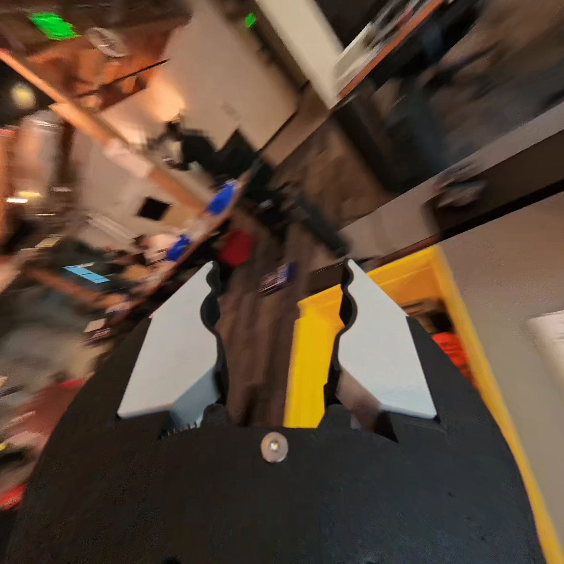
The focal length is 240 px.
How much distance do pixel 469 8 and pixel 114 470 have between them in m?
2.20

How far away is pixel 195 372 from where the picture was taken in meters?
0.07

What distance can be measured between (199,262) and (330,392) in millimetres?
2820

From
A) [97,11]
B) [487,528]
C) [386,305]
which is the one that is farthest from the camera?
[97,11]

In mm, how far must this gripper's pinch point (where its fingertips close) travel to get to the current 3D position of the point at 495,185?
431

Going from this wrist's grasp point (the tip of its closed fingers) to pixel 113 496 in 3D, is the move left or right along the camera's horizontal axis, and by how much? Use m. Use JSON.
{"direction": "left", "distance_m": 0.030}

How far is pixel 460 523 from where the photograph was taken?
4.0 centimetres

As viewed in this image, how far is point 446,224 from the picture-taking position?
402 mm

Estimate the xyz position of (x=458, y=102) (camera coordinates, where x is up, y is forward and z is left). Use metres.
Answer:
(1.288, 1.696, -1.269)

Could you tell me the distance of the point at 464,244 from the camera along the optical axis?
1.183 feet

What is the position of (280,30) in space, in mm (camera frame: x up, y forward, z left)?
(3373, 3176, 22)

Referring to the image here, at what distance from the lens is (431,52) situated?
1376 millimetres

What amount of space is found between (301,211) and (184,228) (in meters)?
2.28

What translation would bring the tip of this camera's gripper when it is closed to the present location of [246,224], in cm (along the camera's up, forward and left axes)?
(87.1, 347.7, 54.2)

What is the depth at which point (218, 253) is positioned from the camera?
9.918 feet

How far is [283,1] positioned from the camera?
2976mm

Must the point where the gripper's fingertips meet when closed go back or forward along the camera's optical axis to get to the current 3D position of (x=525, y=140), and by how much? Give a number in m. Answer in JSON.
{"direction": "forward", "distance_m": 0.229}

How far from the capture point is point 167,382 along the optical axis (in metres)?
0.07

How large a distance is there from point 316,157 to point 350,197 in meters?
1.57

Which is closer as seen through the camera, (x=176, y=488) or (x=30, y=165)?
(x=176, y=488)

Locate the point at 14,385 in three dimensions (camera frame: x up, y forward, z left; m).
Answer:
(-1.972, 4.493, 5.079)

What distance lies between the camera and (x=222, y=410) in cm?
6.0

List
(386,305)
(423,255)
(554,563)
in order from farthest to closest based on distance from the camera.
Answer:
(423,255) → (554,563) → (386,305)

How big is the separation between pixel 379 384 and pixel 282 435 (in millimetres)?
31

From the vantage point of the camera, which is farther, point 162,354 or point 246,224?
point 246,224

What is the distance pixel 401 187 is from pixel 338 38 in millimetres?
877

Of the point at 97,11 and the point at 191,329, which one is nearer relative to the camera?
the point at 191,329
